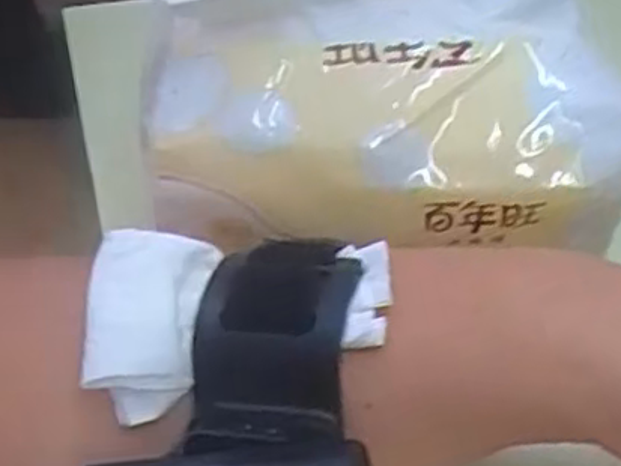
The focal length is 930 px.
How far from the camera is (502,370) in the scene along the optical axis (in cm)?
20.2

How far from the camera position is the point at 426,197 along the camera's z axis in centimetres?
26.1

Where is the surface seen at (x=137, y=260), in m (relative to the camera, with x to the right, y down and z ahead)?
(-0.040, 0.007, 0.223)

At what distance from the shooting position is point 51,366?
25.0 cm

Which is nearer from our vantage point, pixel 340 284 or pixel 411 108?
pixel 340 284

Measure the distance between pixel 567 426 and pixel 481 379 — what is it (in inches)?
1.00

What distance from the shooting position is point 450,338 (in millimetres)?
206

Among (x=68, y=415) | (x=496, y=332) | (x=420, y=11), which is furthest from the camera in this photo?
(x=420, y=11)

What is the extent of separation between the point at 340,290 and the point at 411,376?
26mm

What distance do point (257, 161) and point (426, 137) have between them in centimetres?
4.7

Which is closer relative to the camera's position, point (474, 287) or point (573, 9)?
point (474, 287)

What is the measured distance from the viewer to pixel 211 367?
21.5 cm

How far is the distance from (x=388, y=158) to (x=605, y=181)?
0.06 metres

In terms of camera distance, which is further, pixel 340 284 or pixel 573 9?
pixel 573 9

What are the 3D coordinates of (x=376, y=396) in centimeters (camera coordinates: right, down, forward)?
(1.5, 3.6, 20.8)

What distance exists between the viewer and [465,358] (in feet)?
0.67

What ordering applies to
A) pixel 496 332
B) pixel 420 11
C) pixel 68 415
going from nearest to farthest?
1. pixel 496 332
2. pixel 68 415
3. pixel 420 11

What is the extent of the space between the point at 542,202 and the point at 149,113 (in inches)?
4.49

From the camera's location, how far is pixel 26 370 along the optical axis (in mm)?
249

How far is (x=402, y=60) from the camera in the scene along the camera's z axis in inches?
10.49

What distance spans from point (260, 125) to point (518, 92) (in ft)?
0.24

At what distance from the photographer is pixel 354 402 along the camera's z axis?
0.21 metres

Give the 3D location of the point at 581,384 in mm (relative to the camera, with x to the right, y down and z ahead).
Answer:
(58, 33, 197)
